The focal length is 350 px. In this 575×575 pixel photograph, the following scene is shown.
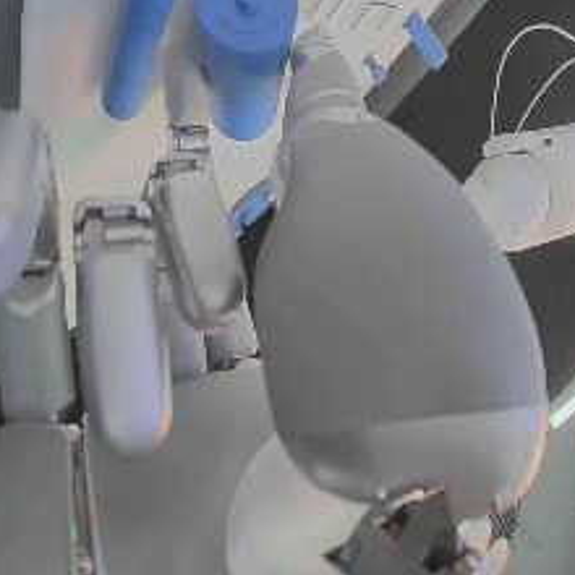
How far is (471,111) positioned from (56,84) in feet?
2.622

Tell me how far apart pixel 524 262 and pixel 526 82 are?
0.541 metres

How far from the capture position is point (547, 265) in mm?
966

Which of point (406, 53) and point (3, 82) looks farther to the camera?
point (406, 53)

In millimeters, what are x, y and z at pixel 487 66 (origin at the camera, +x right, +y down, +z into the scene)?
(440, -348, 619)

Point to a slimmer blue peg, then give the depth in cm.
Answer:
(139,22), 7.1 cm

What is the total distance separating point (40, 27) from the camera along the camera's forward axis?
0.063m

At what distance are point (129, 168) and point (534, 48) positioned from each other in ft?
2.603

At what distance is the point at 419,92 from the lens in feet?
2.371

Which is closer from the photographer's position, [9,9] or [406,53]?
[9,9]

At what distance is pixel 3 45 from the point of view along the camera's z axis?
6.3 centimetres

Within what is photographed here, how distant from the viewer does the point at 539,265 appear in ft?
3.195

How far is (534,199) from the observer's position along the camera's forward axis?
32.0 cm

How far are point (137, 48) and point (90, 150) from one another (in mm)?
56

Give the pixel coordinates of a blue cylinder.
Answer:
[244, 43]

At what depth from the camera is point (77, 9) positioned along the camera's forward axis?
0.067 m

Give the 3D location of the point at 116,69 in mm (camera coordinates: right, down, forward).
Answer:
(-49, -47, 83)

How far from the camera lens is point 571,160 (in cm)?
31.4
